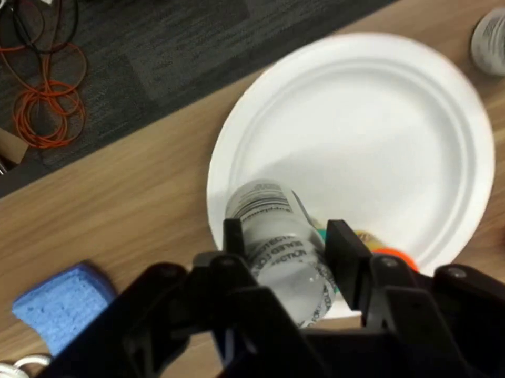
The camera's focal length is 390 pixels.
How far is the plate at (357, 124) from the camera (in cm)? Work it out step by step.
True size ≈ 20.7 cm
Opposite edges: (221, 131), (494, 165)
Size in pixels = √((494 − 221)² + (165 − 131)²) = 275 px
Depth = focal length × true size ÷ size in pixels = 390 × 20.7 ÷ 275 = 29.4 cm
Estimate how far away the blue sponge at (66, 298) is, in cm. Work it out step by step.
True size ≈ 6.7 cm
Opposite edges: (34, 329), (96, 272)
Size in pixels = √((96 − 34)² + (329 − 272)²) = 84 px
Depth = focal length × true size ÷ size in pixels = 390 × 6.7 ÷ 84 = 31.1 cm
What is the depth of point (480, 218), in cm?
30.4
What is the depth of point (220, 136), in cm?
27.3
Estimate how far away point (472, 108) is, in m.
0.28
